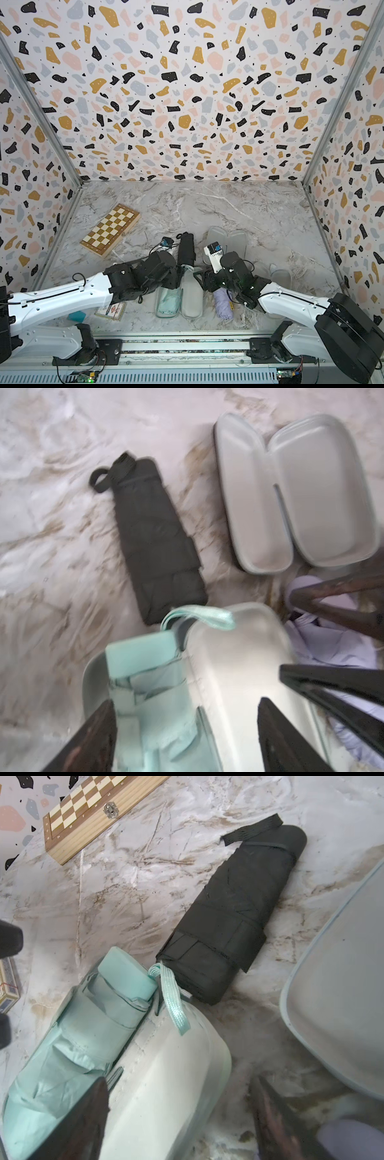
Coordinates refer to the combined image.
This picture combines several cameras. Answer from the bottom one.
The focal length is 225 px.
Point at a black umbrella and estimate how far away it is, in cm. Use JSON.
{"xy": [231, 914], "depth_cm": 16.8}
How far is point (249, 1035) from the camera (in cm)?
16.4
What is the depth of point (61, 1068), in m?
0.159
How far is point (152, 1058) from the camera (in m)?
0.180
